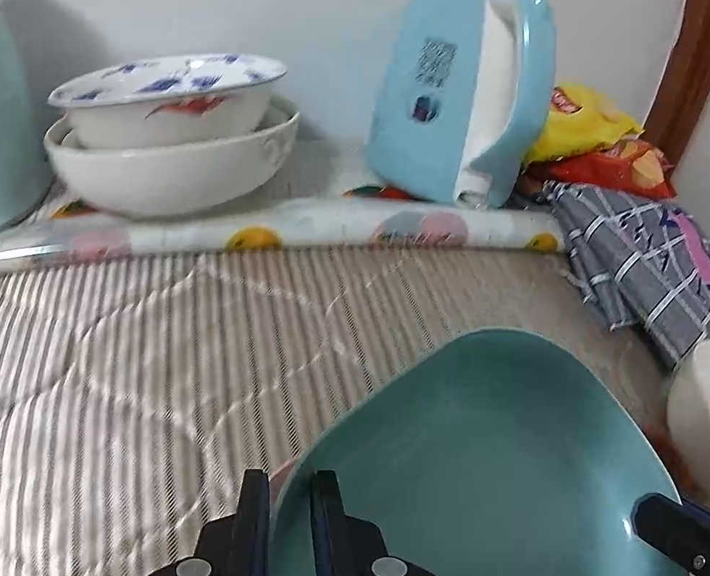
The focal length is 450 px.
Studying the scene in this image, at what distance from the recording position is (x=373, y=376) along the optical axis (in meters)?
0.251

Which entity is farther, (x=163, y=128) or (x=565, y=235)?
(x=565, y=235)

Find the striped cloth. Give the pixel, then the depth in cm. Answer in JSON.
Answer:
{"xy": [41, 433], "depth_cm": 18.0}

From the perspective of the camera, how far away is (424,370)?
0.133m

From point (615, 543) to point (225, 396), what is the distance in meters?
0.200

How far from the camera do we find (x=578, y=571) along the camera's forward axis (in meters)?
0.124

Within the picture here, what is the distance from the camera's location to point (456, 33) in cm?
30.7

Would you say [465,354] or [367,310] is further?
[367,310]

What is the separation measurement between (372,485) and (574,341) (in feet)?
0.843

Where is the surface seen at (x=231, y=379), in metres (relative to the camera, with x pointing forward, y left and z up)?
(0.230, 0.067, -0.049)

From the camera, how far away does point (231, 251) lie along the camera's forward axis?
11.74 inches

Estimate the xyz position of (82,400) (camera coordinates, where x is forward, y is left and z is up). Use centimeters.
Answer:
(20.1, 14.6, -5.6)

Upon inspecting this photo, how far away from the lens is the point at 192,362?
0.233 meters

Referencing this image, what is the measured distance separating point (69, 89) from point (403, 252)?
11.80 inches

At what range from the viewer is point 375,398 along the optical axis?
0.394 feet

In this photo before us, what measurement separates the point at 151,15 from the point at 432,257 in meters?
0.334

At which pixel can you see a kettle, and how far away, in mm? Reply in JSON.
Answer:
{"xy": [469, 92], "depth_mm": 322}

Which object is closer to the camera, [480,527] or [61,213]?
[480,527]

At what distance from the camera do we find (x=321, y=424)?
22.2 centimetres
